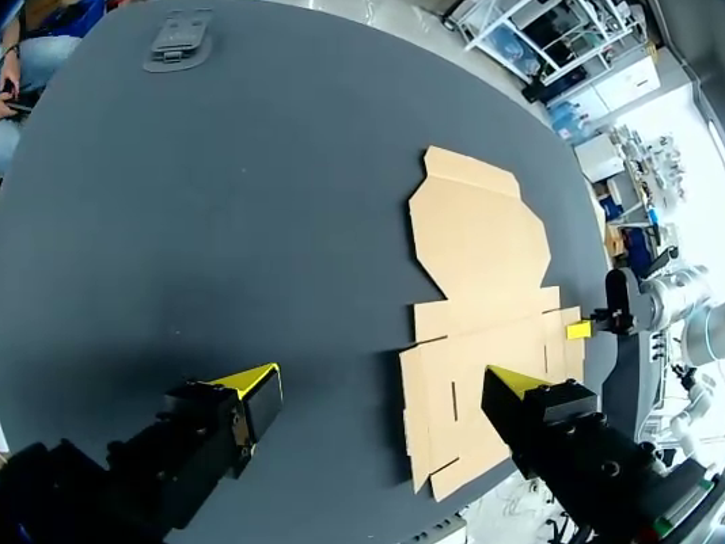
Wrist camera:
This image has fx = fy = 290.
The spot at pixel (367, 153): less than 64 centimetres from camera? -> Yes.
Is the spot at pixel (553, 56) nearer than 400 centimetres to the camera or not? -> Yes.
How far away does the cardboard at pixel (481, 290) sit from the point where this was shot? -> 30.6 centimetres.
